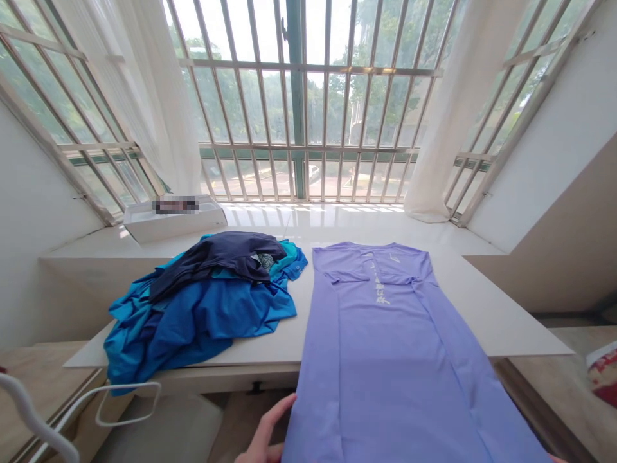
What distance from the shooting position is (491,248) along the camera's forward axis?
0.789 metres

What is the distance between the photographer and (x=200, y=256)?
491mm

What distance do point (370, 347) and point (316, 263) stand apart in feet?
1.005

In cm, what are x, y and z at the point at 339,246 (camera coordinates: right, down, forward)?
(11.0, 7.2, 69.4)

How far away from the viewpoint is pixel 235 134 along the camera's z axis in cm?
108.6

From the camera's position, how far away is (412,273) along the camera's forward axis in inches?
21.33

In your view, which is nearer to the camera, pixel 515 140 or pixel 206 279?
pixel 206 279

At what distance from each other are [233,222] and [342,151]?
102.2 centimetres

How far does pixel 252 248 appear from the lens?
1.806 feet

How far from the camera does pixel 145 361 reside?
0.362 metres

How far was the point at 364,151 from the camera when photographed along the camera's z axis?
110.1 cm

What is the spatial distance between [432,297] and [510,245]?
573 mm

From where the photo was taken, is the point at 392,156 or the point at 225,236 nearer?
the point at 225,236

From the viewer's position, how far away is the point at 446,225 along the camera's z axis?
1019mm

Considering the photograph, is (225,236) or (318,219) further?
(318,219)

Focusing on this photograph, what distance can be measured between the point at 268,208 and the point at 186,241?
1.899ft

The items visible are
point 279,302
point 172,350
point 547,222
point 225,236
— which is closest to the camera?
point 172,350

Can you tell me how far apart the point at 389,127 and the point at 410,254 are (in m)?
0.915

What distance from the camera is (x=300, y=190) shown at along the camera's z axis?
1.341 m

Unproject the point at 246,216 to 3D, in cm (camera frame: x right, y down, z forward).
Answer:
(-43.6, -14.4, 148.2)

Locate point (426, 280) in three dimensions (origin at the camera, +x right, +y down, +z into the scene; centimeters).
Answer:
(32.2, 17.7, 51.0)

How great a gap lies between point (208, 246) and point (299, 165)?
37.05 inches

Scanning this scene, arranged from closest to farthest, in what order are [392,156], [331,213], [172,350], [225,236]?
1. [172,350]
2. [225,236]
3. [392,156]
4. [331,213]
